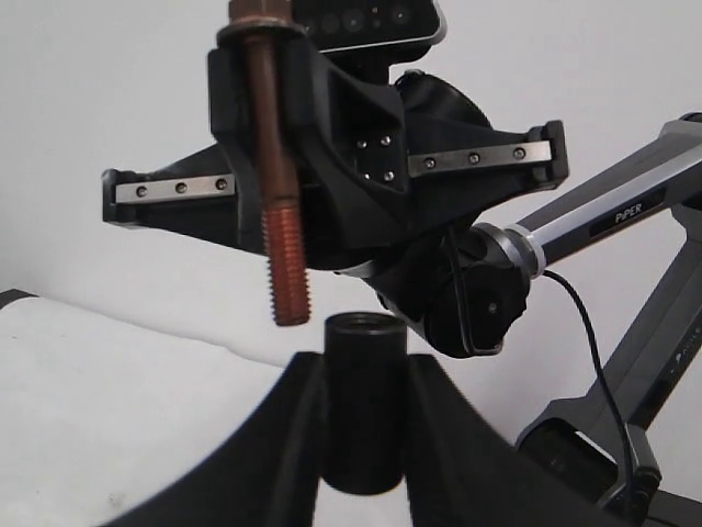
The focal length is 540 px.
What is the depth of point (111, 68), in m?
0.658
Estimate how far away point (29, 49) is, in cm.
66.4
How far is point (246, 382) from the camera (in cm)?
70.9
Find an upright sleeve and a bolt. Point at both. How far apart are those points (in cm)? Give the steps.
Upright sleeve: pixel (362, 422), depth ≈ 10.4 cm
Bolt: pixel (283, 253), depth ≈ 12.2 cm
Gap across the image ≈ 3.6 cm
Depth gap = 12.2 − 10.4 = 1.8 cm
Distance = √(gap across the image² + depth gap²) = √(3.6² + 1.8²) = 4.0 cm
